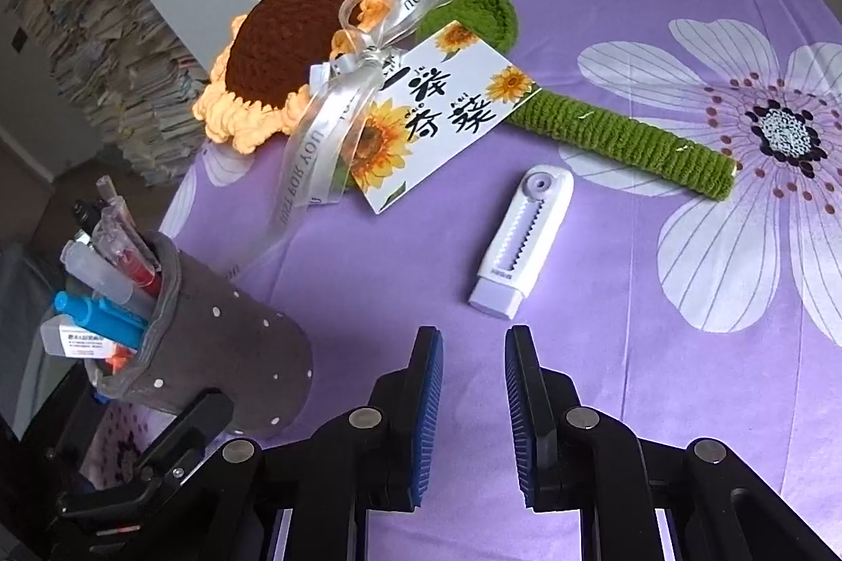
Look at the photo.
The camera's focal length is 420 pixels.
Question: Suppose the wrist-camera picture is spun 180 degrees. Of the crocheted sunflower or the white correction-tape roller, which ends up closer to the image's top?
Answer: the white correction-tape roller

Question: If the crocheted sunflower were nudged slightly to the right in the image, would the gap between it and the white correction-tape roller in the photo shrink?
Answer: yes

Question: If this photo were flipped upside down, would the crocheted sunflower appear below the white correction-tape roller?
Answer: yes

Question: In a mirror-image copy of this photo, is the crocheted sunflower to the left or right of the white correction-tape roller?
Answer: right

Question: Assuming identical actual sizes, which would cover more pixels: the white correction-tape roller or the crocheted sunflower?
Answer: the white correction-tape roller

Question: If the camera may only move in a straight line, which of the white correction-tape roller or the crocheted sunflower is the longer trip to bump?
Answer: the crocheted sunflower

